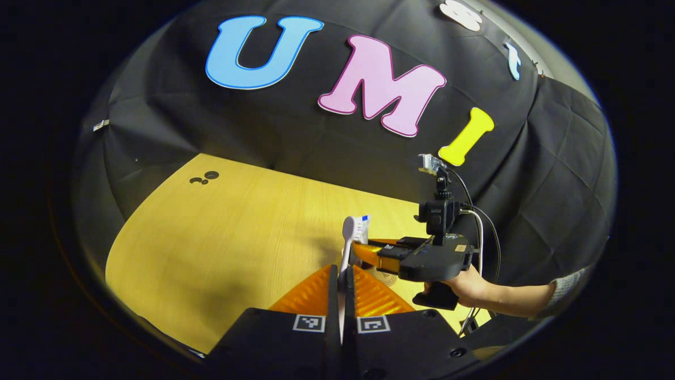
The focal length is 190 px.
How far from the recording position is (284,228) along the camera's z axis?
0.46 meters

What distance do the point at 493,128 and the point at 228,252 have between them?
1.05 meters

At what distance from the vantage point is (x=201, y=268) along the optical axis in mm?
265

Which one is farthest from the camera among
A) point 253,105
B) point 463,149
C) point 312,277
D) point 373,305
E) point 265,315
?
point 463,149

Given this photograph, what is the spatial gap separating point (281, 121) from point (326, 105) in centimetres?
15.4

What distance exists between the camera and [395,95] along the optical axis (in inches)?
18.99

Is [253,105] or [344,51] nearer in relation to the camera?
[344,51]

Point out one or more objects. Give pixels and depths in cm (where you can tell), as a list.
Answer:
- white toothpaste tube [363, 224]
- yellow wooden table [219, 235]: 35.5 cm
- round coaster [385, 276]

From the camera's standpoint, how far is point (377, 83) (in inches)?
17.94

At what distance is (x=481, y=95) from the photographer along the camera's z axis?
44.8 cm

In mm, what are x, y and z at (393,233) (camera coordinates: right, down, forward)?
(191, 169, 587)

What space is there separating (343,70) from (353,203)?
50.9 cm

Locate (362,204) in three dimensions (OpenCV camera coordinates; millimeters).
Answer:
(92, 63, 670)

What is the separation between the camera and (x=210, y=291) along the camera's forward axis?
0.23 meters

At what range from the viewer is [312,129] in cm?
55.6

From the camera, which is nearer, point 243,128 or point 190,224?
point 190,224

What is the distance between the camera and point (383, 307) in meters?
0.08

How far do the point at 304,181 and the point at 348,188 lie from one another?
7.08 inches
